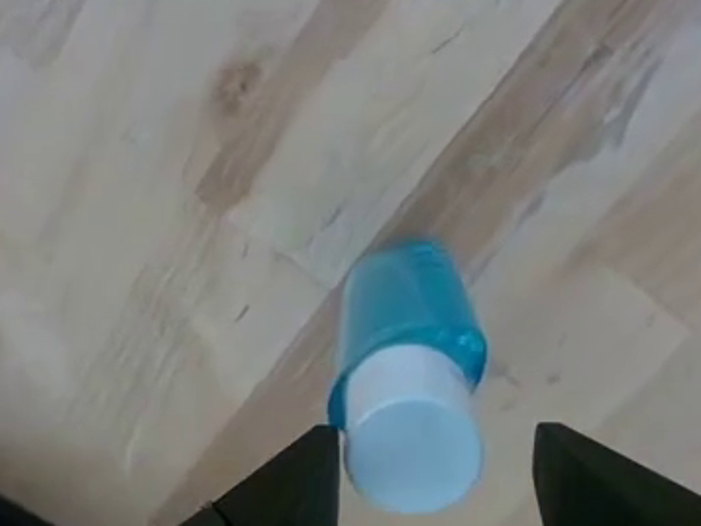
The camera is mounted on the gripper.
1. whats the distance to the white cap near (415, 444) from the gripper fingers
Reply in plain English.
The white cap near (415, 444) sits 4 millimeters from the gripper's fingertips.
